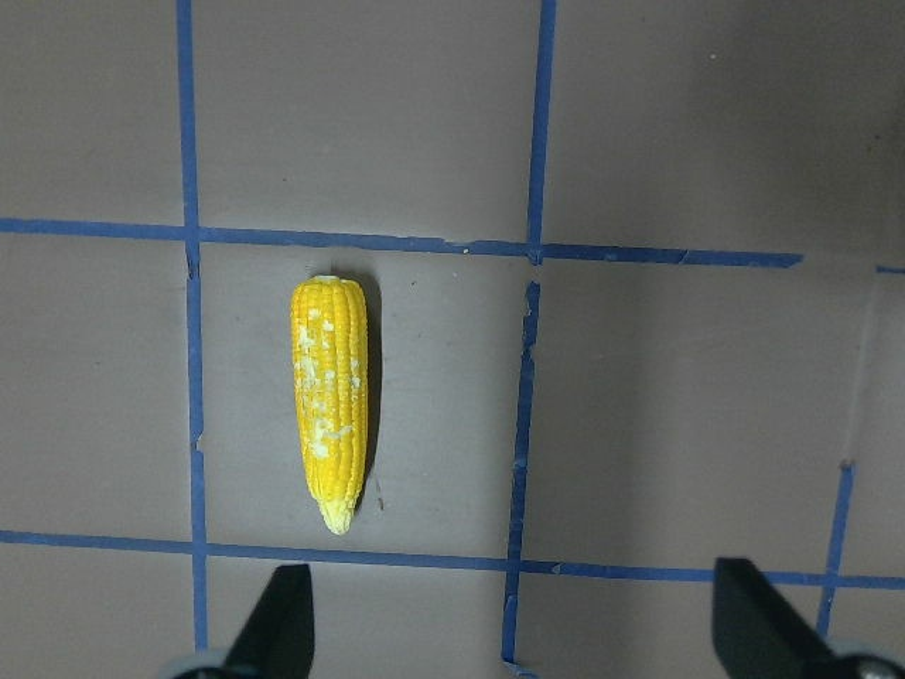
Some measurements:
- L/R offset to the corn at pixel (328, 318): Left: 10 cm
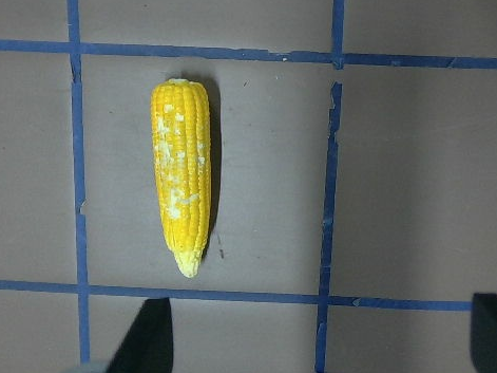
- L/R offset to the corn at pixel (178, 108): Left: 10 cm
